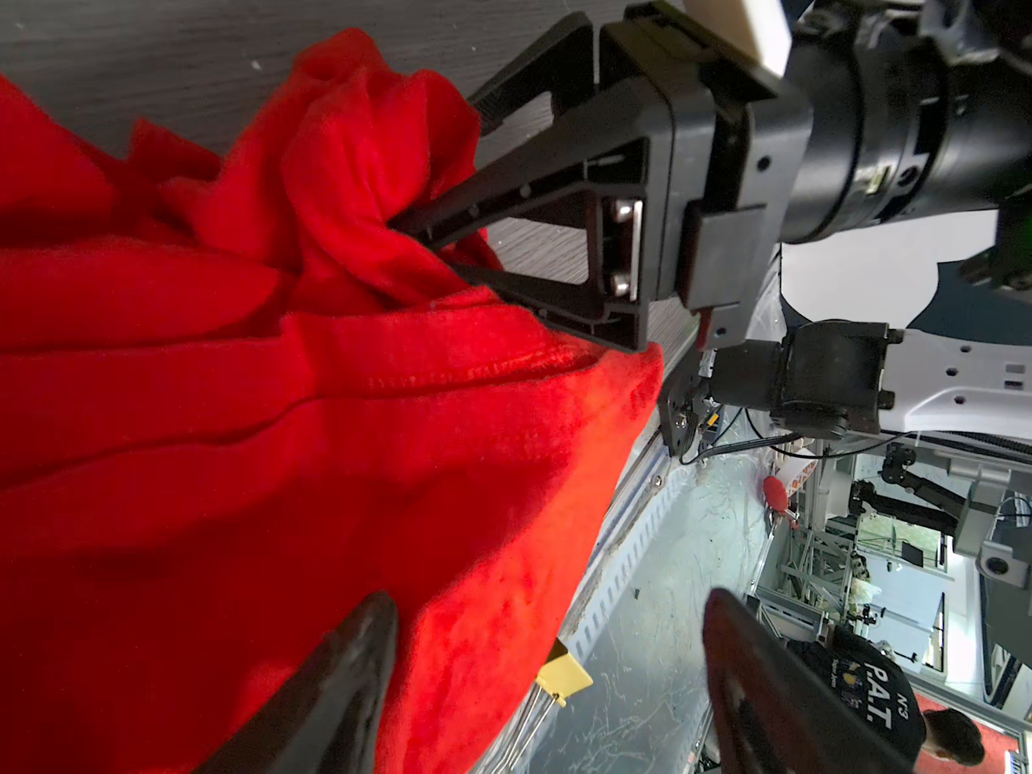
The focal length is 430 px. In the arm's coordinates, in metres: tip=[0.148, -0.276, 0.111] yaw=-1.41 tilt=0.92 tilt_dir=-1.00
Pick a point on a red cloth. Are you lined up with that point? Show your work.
Red cloth: at (177, 402)
Where the gripper would land if lowered vertically: (322, 493)
Offset right in the picture ~ -0.042 m
Offset up in the picture ~ 0.041 m
Picture right, in the arm's axes = (cos(yaw), sin(yaw)) = (cos(-1.41), sin(-1.41)) = (0.160, -0.987)
Picture up, in the arm's axes = (-sin(yaw), cos(yaw)) = (0.987, 0.160)
Move = offset right * picture right + offset up * picture up = -0.042 * (0.160, -0.987) + 0.041 * (0.987, 0.160) = (0.034, 0.048) m
Goal = tip + move = (0.148, -0.276) + (0.034, 0.048) = (0.182, -0.228) m
Distance to move = sqrt(0.034**2 + 0.048**2) = 0.059 m
Lined up (within 0.02 m)? 0.059 >= 0.02, so no
